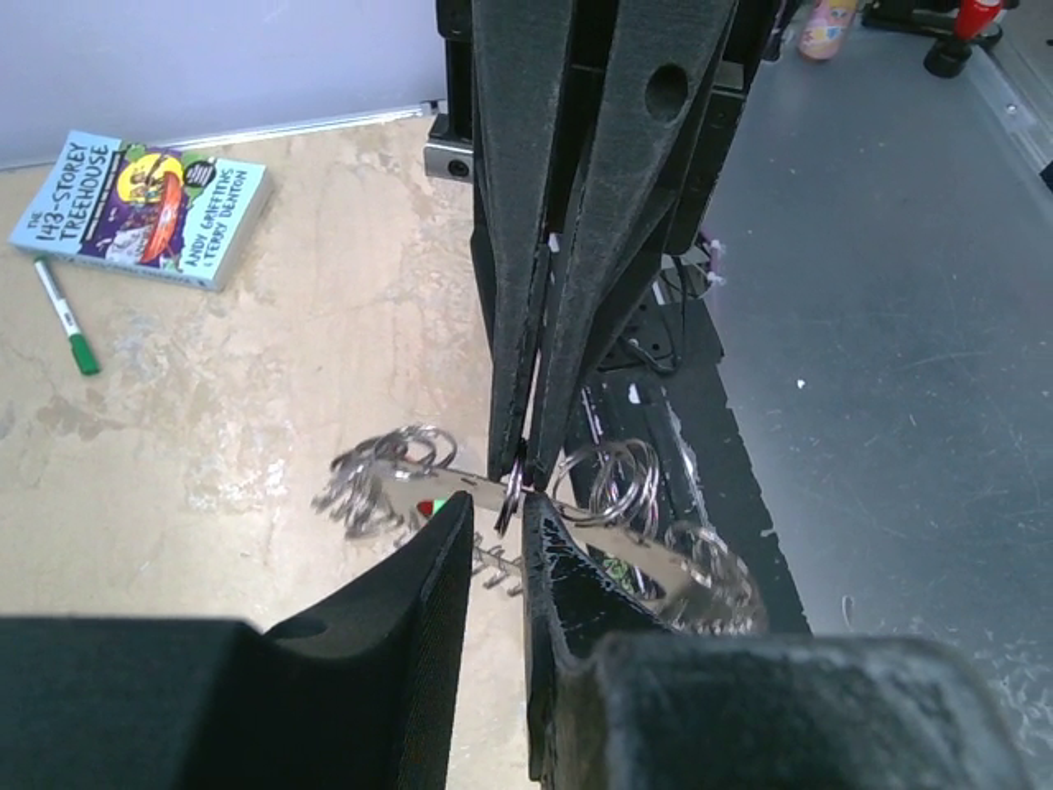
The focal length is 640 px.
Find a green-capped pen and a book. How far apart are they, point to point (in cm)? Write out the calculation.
Green-capped pen: at (64, 321), depth ≈ 54.7 cm
Book: at (145, 185), depth ≈ 59.7 cm
Offset in the image plane ≈ 14.0 cm
Depth offset = 59.7 - 54.7 = 5.0 cm
Distance = √(offset in the image plane² + depth offset²) = √(14.0² + 5.0²) = 14.9 cm
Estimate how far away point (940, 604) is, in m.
0.464
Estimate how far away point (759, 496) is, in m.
0.496
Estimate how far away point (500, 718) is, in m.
0.432
